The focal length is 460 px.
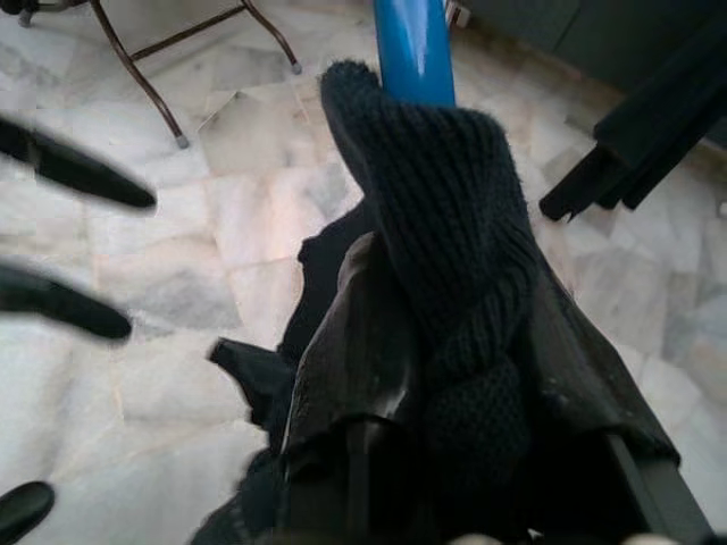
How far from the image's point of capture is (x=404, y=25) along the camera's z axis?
0.240ft

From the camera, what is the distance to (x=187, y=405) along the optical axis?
841mm

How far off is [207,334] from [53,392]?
0.271 meters

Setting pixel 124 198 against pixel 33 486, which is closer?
pixel 124 198

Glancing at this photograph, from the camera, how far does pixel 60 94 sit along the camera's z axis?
1.140 m

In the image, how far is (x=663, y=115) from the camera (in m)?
0.871

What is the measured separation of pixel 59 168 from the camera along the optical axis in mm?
213

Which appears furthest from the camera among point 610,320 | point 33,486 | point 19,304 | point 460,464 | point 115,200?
point 610,320

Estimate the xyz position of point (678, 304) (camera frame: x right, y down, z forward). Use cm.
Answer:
(82.6, 9.7, 120.1)

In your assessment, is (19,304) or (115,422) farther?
(115,422)

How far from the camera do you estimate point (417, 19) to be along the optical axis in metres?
0.072

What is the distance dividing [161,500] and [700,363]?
1.213 meters

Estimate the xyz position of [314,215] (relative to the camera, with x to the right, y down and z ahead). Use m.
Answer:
(-0.119, -0.126, 1.104)

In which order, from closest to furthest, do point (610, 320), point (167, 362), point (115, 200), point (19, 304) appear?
point (19, 304), point (115, 200), point (167, 362), point (610, 320)

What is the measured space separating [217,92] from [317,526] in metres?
1.358

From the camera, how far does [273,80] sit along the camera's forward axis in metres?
1.325

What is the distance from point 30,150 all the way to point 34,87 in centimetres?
120.7

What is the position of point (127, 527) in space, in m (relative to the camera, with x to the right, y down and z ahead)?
(-0.375, 0.412, 0.728)

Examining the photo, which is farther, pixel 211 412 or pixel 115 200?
pixel 211 412

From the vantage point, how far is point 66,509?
2.369 ft

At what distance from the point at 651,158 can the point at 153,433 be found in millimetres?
1165

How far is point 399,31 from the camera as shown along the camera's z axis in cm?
7.4

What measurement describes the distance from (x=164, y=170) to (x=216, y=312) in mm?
393
